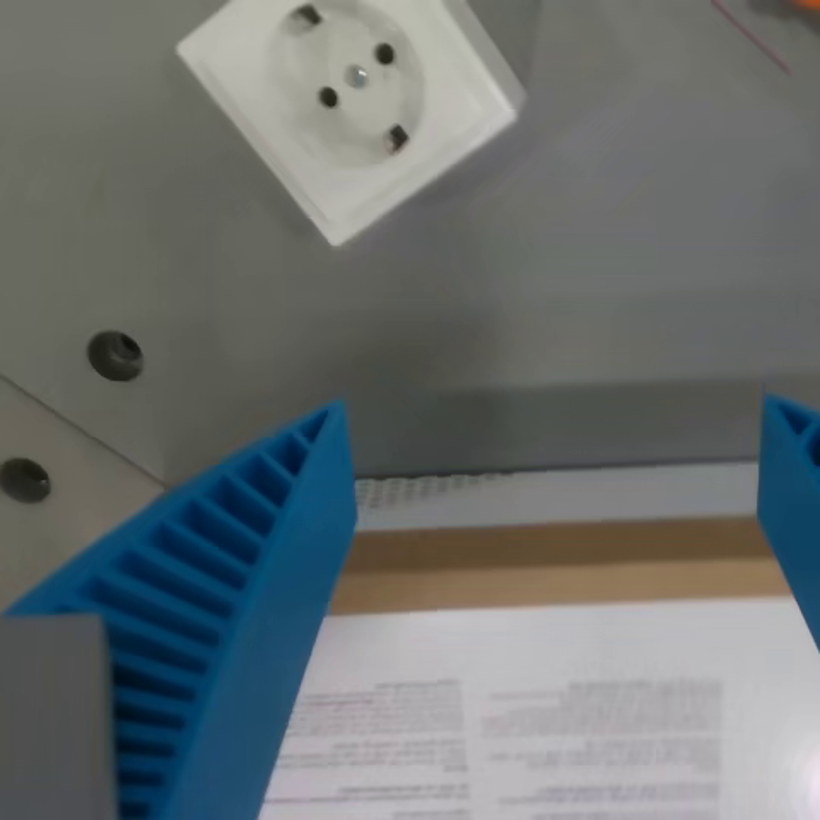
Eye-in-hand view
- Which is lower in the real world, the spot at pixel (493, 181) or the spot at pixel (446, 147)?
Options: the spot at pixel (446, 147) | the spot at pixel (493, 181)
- the spot at pixel (493, 181)
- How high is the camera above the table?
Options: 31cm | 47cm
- 31cm
